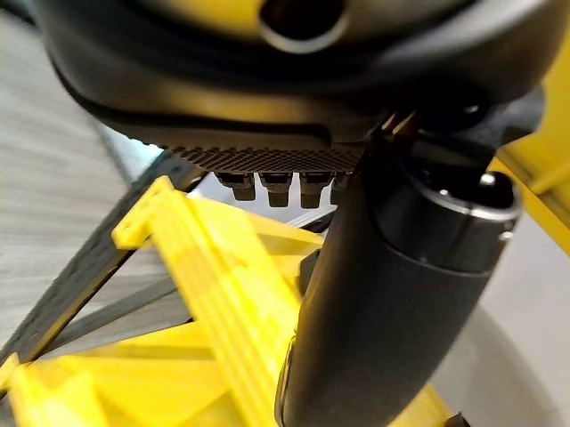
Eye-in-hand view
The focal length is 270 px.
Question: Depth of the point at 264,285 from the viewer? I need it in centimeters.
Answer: 27.7

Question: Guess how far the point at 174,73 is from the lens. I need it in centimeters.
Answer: 4.8

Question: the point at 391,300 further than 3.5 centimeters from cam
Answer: Yes.

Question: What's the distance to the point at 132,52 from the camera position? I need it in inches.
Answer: 1.8

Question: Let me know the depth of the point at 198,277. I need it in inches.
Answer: 10.1

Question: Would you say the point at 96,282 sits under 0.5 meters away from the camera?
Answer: Yes.

